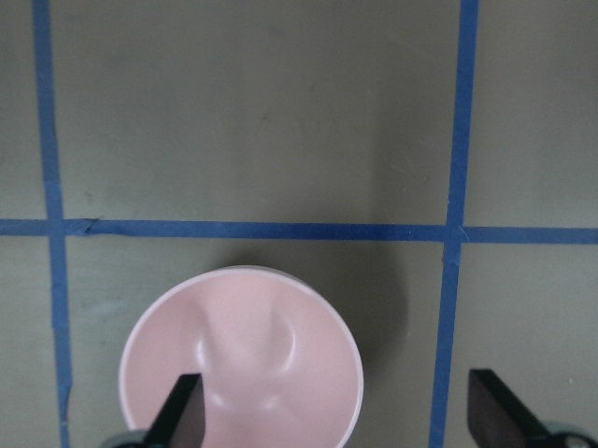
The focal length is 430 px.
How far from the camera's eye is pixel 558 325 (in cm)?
26.6

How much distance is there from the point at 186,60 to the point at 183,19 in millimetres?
21

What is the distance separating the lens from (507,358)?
26.9 cm

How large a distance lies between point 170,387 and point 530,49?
27.6 centimetres

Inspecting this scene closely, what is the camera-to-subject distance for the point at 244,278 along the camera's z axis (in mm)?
252

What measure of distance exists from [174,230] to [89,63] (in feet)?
0.337

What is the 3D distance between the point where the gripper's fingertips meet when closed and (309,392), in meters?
0.103

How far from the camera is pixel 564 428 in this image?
0.275 meters

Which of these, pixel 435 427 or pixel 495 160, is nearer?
pixel 495 160

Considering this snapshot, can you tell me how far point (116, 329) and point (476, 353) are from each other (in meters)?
0.222

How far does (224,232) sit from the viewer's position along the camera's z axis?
0.837ft

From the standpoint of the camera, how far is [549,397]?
0.897 feet

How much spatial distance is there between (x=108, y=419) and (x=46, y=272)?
0.101m

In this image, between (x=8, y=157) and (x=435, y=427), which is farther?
(x=435, y=427)

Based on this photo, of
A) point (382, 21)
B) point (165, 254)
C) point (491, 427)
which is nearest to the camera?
point (491, 427)

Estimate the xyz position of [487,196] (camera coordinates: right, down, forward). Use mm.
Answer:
(109, -17, 253)

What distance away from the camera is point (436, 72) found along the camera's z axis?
0.241 meters

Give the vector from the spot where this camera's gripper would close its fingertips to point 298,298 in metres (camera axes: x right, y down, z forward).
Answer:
(-0.013, -0.016, 0.087)

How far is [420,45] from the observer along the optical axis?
23.9 cm

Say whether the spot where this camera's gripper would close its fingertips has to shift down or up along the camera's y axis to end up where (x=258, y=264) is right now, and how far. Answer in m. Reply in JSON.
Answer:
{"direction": "up", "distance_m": 0.034}

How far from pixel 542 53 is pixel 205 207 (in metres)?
0.209

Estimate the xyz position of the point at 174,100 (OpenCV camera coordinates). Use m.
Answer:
(-0.071, -0.070, 0.243)

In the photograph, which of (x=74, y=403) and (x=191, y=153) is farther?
(x=74, y=403)

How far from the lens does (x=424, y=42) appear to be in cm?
23.9

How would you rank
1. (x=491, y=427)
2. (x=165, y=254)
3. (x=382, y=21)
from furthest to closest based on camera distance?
(x=165, y=254) > (x=382, y=21) > (x=491, y=427)

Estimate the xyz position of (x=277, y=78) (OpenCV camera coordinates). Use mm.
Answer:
(-13, -82, 241)

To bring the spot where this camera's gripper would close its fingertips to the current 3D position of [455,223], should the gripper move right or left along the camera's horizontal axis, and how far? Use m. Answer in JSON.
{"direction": "right", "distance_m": 0.079}
